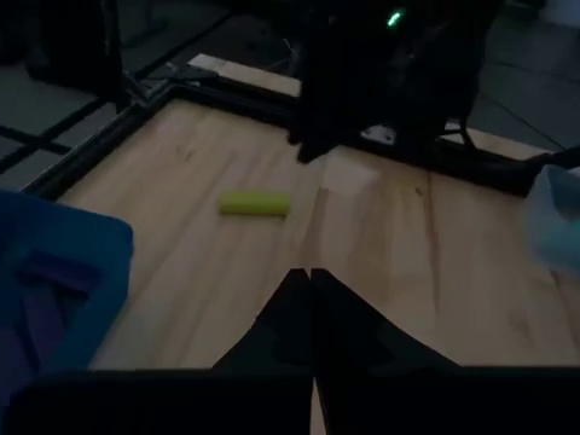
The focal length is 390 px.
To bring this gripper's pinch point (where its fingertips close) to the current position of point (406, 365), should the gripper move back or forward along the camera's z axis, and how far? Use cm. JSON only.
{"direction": "back", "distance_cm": 5.1}

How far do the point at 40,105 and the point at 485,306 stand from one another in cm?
230.6

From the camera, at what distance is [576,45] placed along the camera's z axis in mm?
4922

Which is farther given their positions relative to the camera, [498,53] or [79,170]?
[498,53]

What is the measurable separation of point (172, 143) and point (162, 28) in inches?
122.71

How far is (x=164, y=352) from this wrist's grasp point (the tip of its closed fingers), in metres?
0.221

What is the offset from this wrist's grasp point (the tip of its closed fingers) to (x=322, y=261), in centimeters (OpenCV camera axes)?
(2.6, 2.4, 28.2)

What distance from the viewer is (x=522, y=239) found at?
485 millimetres

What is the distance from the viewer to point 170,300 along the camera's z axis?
323 millimetres

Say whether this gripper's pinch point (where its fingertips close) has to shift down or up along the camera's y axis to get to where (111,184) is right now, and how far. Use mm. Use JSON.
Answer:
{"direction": "up", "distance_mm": 56}

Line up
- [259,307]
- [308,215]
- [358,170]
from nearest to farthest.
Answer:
[259,307]
[308,215]
[358,170]

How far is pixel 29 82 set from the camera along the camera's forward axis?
214.6 centimetres

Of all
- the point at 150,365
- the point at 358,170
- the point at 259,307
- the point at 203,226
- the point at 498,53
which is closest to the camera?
the point at 150,365

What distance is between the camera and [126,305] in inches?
12.27

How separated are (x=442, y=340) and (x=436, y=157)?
0.292 meters

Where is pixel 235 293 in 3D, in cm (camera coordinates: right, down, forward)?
(-4.9, 6.6, 34.2)

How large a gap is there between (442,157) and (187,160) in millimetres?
351

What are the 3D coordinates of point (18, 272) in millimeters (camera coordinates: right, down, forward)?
(-219, 44, 303)

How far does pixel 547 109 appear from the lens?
10.545 feet

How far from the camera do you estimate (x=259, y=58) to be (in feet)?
9.840

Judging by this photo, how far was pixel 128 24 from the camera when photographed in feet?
9.942

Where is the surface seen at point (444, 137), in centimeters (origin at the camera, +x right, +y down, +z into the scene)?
(23.5, -12.3, 60.9)

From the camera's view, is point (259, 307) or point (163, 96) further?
point (163, 96)

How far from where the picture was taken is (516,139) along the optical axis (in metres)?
2.693

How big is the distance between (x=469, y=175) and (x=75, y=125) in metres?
1.964

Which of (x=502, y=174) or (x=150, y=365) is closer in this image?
(x=150, y=365)

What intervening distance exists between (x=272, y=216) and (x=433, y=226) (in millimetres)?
194
